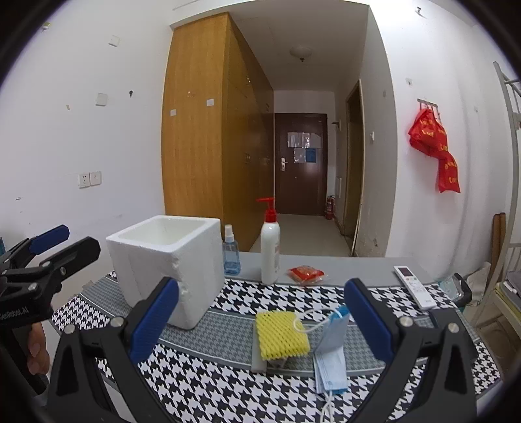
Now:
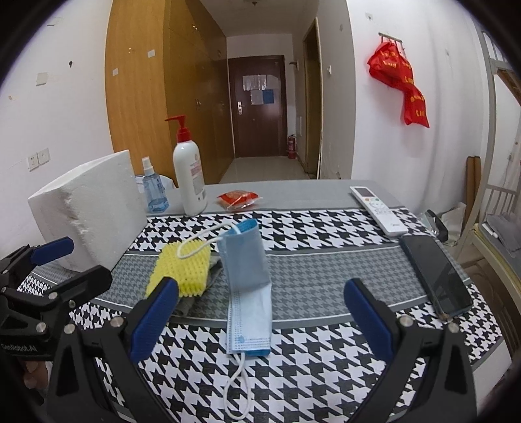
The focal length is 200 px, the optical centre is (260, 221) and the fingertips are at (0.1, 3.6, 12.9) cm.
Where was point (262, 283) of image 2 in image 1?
[337, 347]
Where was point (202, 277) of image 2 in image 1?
[308, 343]
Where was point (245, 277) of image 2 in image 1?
[329, 343]
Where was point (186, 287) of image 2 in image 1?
[297, 350]
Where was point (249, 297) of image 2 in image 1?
[329, 356]
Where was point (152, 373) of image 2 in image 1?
[254, 410]
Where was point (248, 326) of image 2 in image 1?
[333, 375]
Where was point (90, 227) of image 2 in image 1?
[189, 289]
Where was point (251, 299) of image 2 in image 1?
[331, 357]
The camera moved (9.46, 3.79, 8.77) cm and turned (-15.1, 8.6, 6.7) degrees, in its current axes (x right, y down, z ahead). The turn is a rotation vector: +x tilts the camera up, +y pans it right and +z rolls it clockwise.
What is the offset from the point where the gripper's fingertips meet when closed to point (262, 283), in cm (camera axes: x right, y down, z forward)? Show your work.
In image 1: (337, 347)
Lens distortion: too large to triangulate
Estimated depth ~ 21.9 cm
Right of the camera ~ 0.2 cm
Down from the camera ~ 7.1 cm
Offset = (right, down, depth) - fingertips = (0.2, 7.1, 21.9) - (0.1, 3.6, 12.9) = (0.1, 3.5, 9.0) cm
Between the fingers? no
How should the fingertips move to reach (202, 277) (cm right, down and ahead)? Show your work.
In image 1: (308, 343)
Lens distortion: too large to triangulate
Estimated depth ~ 17.7 cm
Right of the camera ~ -5.4 cm
Down from the camera ~ 5.2 cm
Offset = (right, down, depth) - fingertips = (-5.4, 5.2, 17.7) - (0.1, 3.6, 12.9) = (-5.5, 1.6, 4.8) cm
Between the fingers? no
